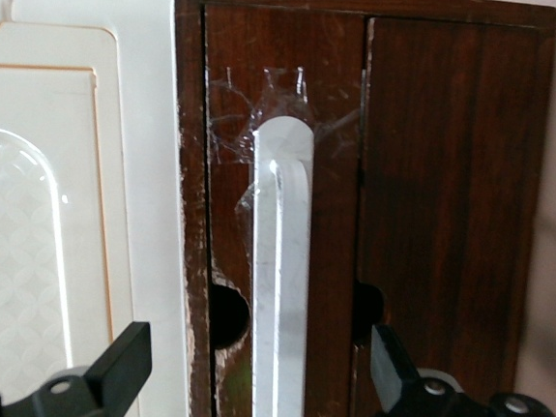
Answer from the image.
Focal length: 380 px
Q1. In the approach direction, what's the distance between the fingertips and the white loop-shaped bar handle at (x=284, y=263)? [centimeters] Roughly is fine.
A1. The forward distance from the fingertips along the approach axis to the white loop-shaped bar handle at (x=284, y=263) is 1 centimetre.

Q2. Side of the white loop-shaped bar handle at (x=284, y=263) with respect to the end effector: left or right?
A2. From the hand's current position, the white loop-shaped bar handle at (x=284, y=263) is to the right.

Q3. Using the camera on my hand, how far up or down is the white loop-shaped bar handle at (x=284, y=263) from where I point? [centimeters] Roughly is fine.
A3. Seen from the wrist camera, the white loop-shaped bar handle at (x=284, y=263) sits off the gripper axis vertically, at 2 centimetres up.

